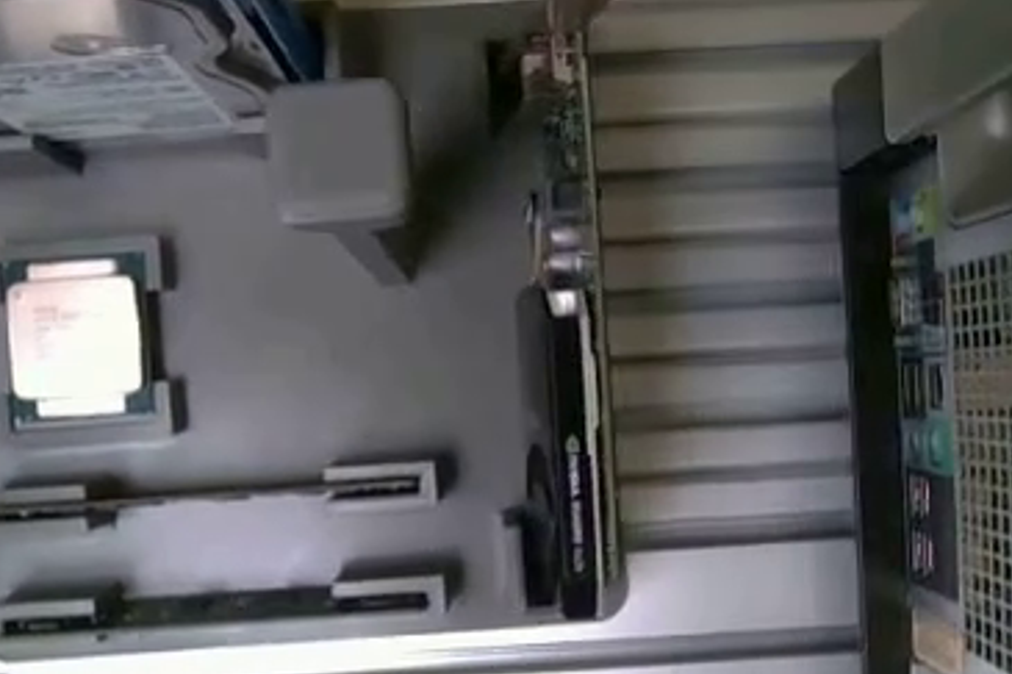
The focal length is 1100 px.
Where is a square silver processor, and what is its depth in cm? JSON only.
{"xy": [79, 361], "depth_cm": 34.5}
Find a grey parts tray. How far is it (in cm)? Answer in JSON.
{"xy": [311, 367], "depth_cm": 35.8}
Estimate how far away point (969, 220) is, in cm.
29.1
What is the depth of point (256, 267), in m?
0.36
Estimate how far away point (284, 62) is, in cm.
29.4
